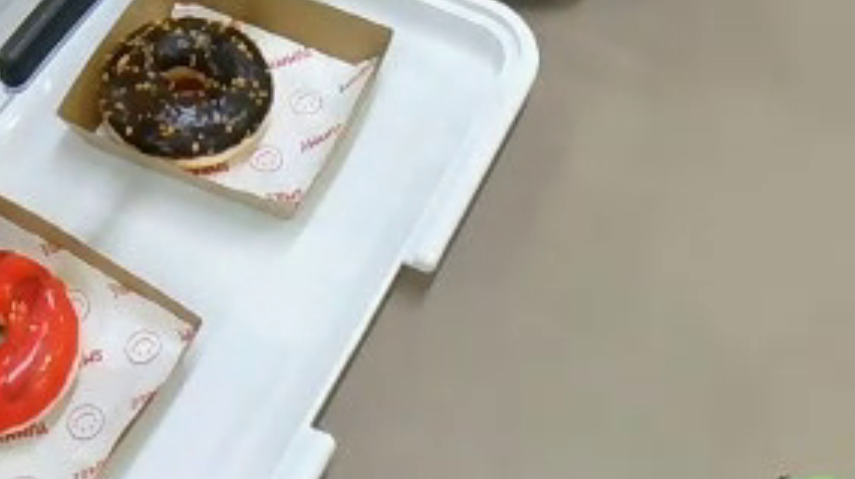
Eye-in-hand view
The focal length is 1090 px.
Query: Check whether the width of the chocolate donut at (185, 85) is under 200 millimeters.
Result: yes
